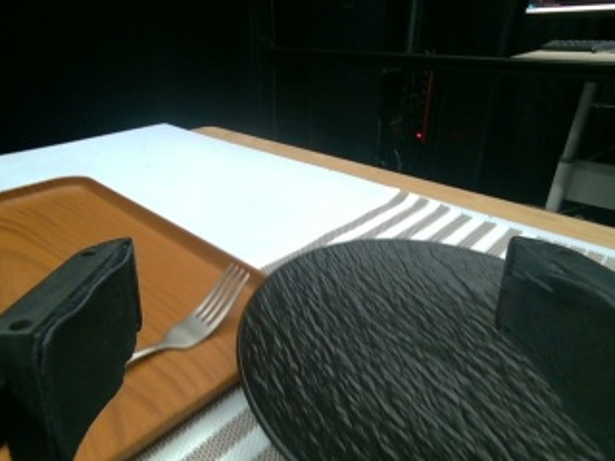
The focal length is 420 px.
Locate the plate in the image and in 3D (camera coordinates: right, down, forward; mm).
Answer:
[393, 346], at (46, 63, 231)

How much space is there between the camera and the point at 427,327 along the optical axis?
9.70 inches

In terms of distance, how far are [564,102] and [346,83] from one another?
0.772 meters

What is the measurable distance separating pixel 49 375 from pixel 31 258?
0.325 m

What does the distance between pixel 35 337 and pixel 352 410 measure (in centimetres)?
15.8

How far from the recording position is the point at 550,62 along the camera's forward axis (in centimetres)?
97.0

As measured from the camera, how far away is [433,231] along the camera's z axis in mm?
386

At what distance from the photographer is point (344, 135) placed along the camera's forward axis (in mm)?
1781

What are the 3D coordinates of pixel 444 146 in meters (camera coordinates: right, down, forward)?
(0.557, -0.341, 1.742)

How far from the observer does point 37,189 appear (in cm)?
44.4

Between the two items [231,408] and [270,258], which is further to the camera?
[270,258]

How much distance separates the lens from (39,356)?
0.186 feet

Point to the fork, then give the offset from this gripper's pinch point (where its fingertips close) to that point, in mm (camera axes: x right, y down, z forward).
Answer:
(200, 317), offset (-68, 48, 145)

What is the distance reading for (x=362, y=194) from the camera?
46.5cm

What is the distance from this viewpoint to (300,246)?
1.168 ft

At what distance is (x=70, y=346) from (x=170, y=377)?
17.1cm

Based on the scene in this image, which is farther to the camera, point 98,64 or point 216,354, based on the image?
point 98,64

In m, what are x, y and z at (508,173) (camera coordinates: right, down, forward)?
(0.774, -0.220, 1.666)

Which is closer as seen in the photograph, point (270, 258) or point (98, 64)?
point (270, 258)
